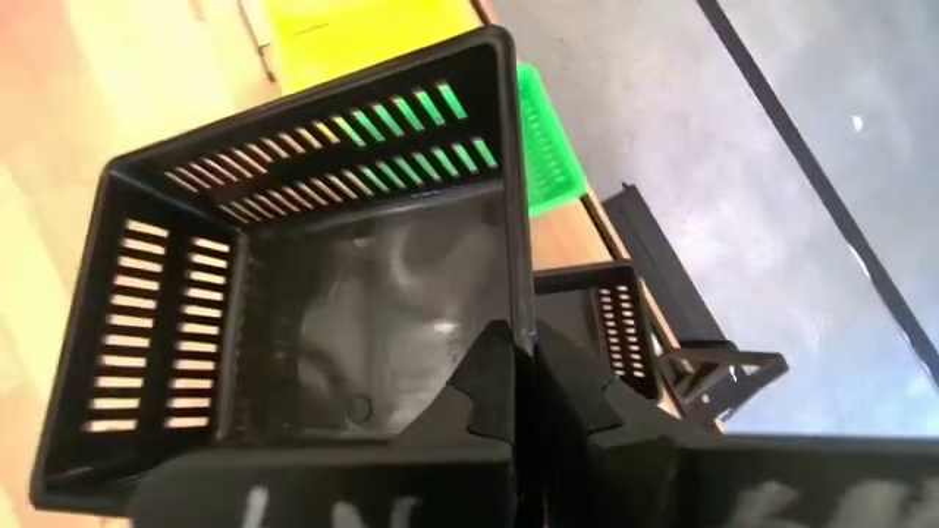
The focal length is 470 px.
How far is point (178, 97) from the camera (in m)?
0.44
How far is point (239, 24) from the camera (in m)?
0.46
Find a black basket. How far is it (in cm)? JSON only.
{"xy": [308, 258], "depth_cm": 19.6}
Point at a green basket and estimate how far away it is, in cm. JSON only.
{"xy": [555, 176], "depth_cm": 40.1}
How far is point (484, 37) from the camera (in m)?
0.13
